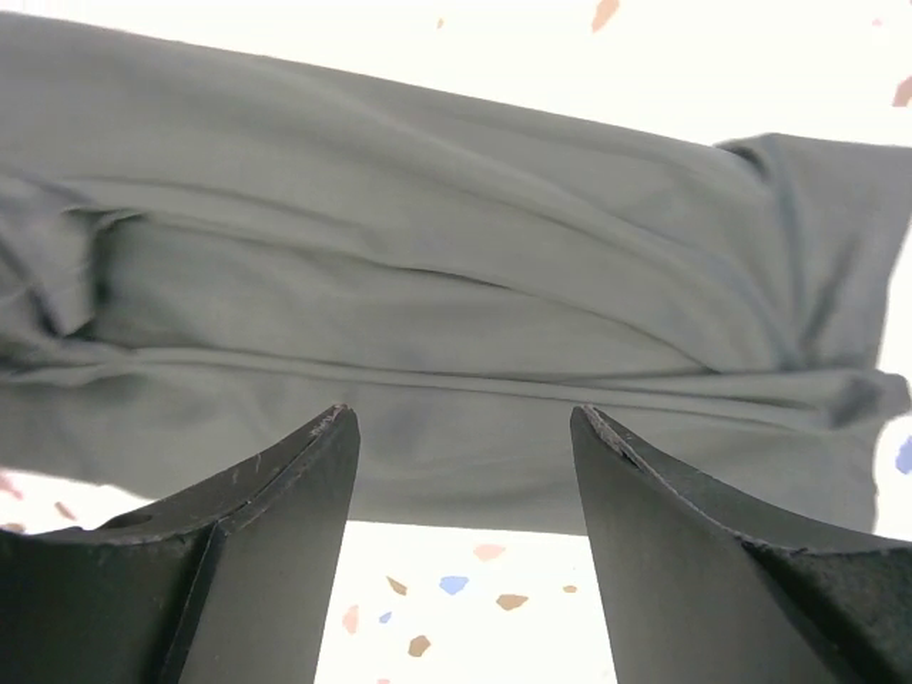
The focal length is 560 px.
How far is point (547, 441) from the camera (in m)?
0.281
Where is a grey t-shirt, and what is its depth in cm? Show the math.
Pixel: (267, 241)
Opposite edges: (407, 521), (471, 98)
Size in pixels = √((471 - 407)² + (521 - 98)²) = 428 px
Physical size ≈ 20.6 cm
Depth = focal length · physical size / size in pixels = 560 · 20.6 / 428 = 27.0 cm
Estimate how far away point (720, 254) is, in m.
0.263
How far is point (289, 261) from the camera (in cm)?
26.3
